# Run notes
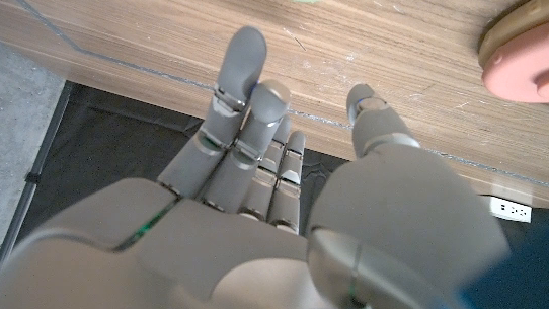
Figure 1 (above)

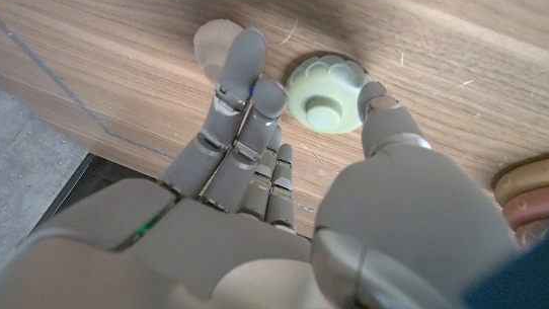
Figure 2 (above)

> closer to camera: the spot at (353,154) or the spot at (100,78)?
the spot at (353,154)
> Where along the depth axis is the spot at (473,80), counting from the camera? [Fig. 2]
0.135m
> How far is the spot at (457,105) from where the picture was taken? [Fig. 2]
0.151m
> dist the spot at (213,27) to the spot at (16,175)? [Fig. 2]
0.684m
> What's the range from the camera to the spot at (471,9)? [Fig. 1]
0.169m
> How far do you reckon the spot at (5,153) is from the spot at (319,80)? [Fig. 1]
0.761m
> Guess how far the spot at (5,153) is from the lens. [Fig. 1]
0.538m
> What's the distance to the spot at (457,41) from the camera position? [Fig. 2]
0.121m
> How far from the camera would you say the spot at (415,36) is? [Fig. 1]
0.203m
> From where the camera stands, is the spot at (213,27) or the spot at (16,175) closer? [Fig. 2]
the spot at (213,27)
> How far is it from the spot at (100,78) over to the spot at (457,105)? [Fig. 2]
0.355m
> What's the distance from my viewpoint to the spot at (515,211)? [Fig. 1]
0.691m
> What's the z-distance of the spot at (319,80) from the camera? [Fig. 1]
0.309m
